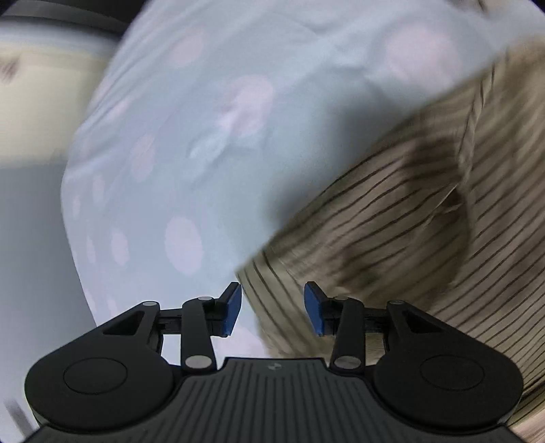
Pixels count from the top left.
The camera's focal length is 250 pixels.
I'd like the distance from the camera to the spot at (447,110). Use cm.
Answer: 11.7 centimeters or so.
Q: distance between the spot at (447,110) and the spot at (325,149) (cm)?
Answer: About 9.0 centimeters apart.
Find the depth of the spot at (397,149). Use cm.
Answer: Maybe 13.6 centimeters.
The spot at (403,154) further away than the spot at (325,149)?
Answer: no
distance camera the spot at (289,111)
Use cm.
Answer: The camera is 17.7 centimeters from the spot at (289,111).
How far does the spot at (290,142) lie from the point of view of this shot (cm)?
Answer: Roughly 18.0 centimeters from the viewpoint.
